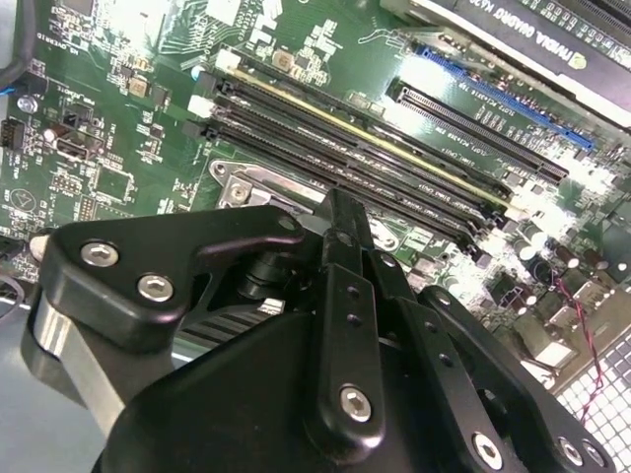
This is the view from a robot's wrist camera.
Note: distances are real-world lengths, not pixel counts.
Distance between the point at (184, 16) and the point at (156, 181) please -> 76 millimetres.
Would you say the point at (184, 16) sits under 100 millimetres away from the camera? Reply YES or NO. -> NO.
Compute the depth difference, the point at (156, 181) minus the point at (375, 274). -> 77 millimetres.
